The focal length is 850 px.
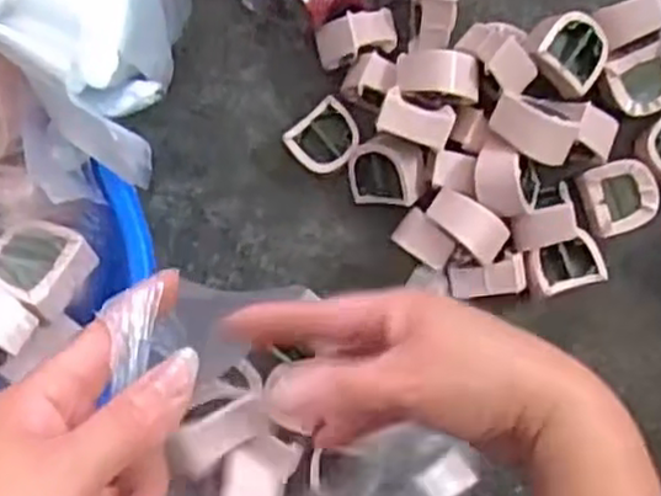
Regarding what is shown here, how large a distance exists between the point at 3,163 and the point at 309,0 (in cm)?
22.3

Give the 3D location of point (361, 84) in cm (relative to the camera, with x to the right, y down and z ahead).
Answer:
(2.0, -10.7, 56.0)

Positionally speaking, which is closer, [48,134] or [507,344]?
[507,344]

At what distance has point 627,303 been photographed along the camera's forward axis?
0.603 m

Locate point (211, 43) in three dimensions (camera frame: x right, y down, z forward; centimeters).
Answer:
(-8.3, -14.2, 59.3)

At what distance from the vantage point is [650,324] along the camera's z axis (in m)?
0.605

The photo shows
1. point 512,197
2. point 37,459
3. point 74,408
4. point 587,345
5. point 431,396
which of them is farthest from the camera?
point 587,345

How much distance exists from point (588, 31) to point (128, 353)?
385 mm

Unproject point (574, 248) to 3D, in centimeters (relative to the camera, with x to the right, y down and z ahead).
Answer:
(16.0, 0.0, 56.7)

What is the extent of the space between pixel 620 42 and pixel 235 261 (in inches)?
11.65

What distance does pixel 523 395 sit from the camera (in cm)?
33.9

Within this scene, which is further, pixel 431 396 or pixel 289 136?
pixel 289 136

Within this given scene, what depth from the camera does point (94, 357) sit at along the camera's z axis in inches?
11.82

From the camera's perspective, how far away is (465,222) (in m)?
0.536

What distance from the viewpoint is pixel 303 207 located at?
0.599 meters

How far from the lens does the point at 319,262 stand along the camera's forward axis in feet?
1.987

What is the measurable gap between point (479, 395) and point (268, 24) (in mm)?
340

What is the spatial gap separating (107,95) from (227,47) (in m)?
0.183

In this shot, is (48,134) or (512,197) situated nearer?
(48,134)

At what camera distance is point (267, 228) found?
605 mm

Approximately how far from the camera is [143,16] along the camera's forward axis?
442mm

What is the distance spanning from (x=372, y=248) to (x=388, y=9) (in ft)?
0.530

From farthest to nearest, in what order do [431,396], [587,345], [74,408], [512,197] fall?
[587,345], [512,197], [431,396], [74,408]
